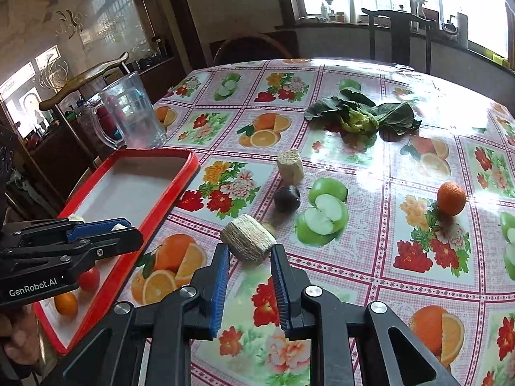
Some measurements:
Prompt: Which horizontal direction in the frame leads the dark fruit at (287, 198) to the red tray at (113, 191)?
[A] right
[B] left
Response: B

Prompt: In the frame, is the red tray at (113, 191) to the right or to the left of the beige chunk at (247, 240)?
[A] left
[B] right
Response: A

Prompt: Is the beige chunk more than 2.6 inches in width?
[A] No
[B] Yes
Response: A

